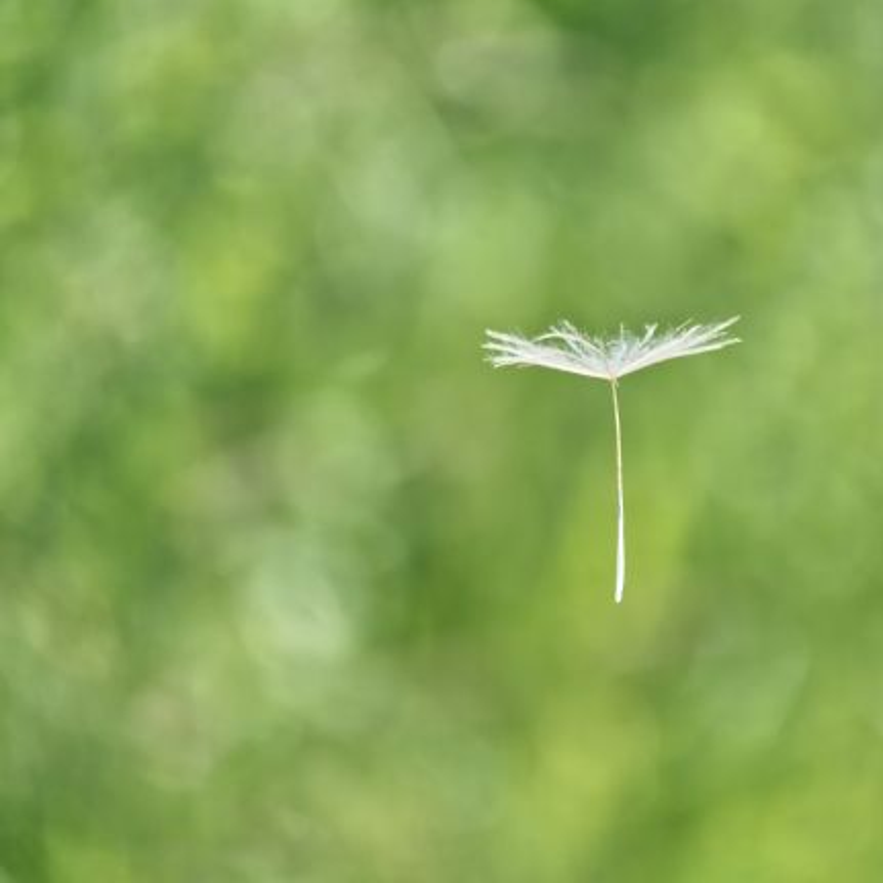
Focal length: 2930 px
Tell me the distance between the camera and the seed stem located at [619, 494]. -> 15.4 cm
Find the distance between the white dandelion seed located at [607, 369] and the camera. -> 15.0 cm
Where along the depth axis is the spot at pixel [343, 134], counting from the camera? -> 15.5 cm
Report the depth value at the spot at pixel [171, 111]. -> 15.6 cm
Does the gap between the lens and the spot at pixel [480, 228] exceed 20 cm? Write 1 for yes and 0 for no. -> 0
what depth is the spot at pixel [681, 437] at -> 15.4 cm
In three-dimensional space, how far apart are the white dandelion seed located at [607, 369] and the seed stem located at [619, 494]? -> 0.7 cm
